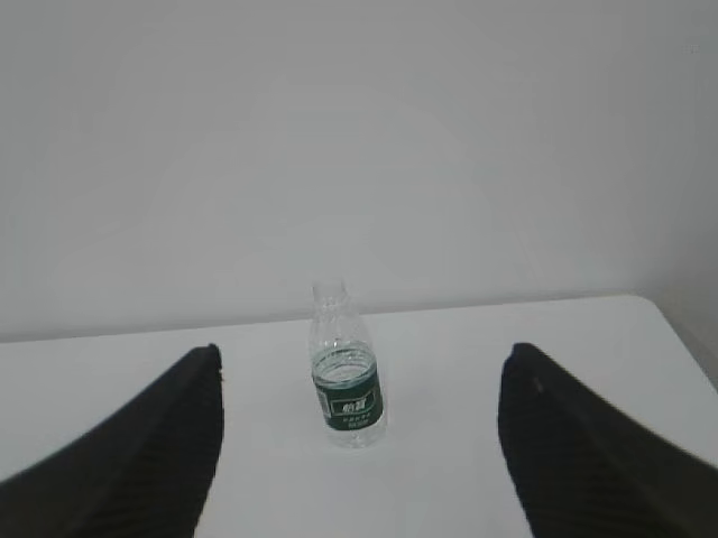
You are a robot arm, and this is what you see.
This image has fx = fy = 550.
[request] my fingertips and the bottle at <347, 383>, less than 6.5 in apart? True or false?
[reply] false
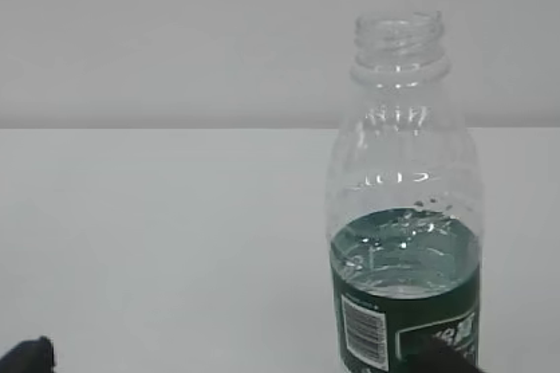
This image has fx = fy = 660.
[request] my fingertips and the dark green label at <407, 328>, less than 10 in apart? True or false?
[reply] true
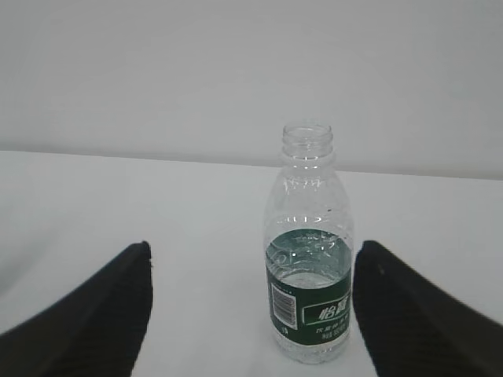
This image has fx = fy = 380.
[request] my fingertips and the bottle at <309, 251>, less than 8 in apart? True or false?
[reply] true
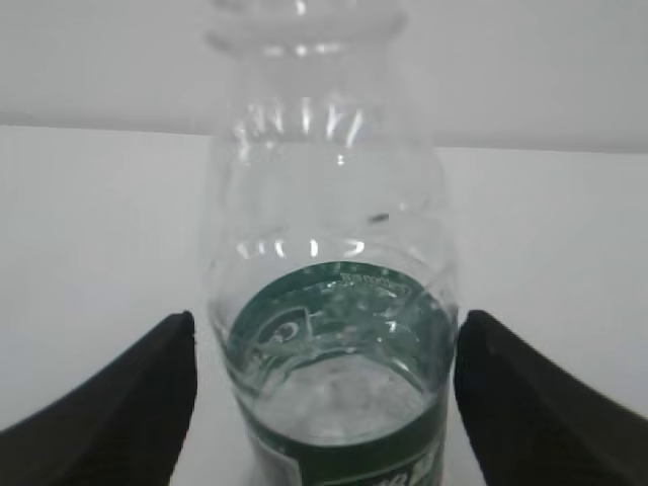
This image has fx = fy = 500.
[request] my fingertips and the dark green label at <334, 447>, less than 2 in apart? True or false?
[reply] true
